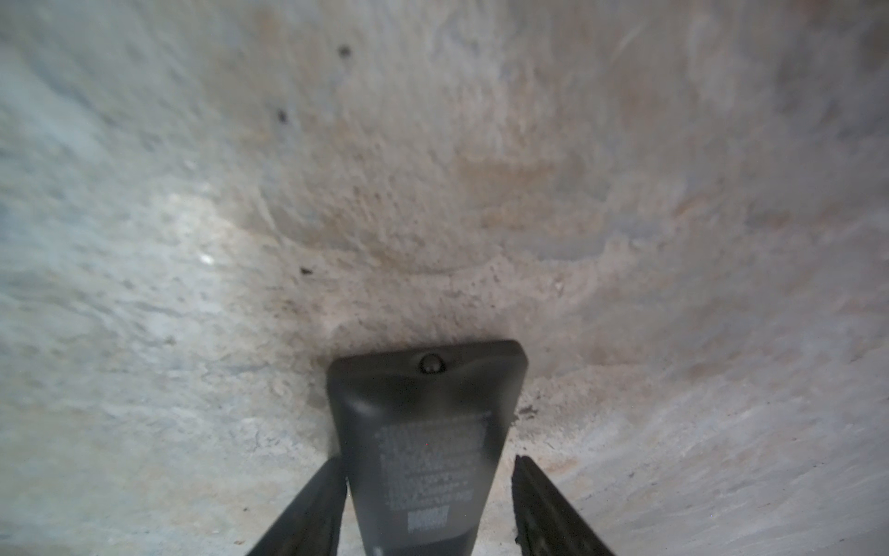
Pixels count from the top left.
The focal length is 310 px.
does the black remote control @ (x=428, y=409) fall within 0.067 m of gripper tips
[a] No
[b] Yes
[b]
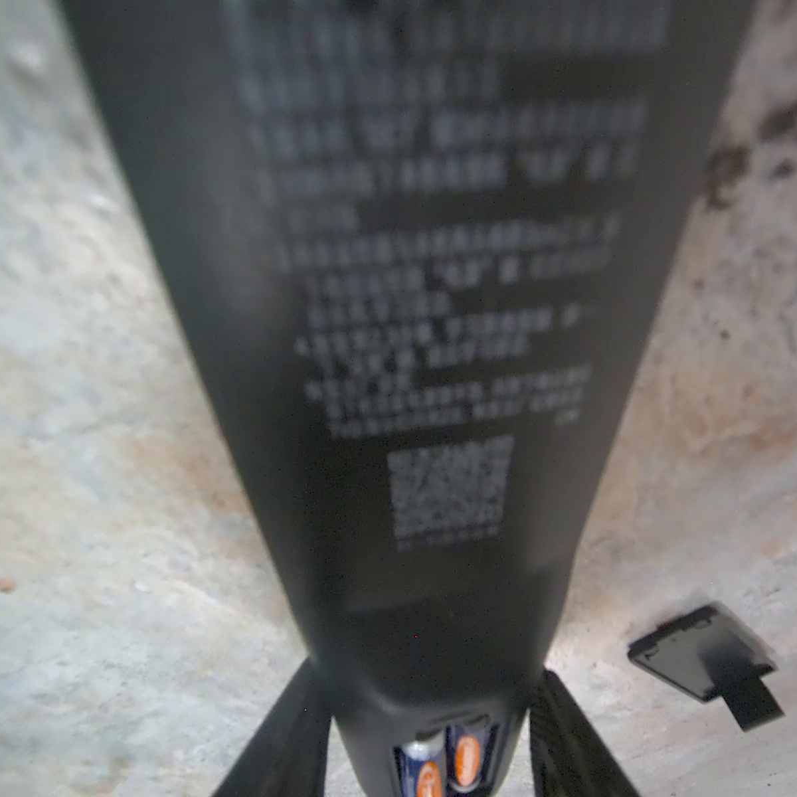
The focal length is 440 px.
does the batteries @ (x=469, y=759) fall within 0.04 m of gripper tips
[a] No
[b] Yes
[b]
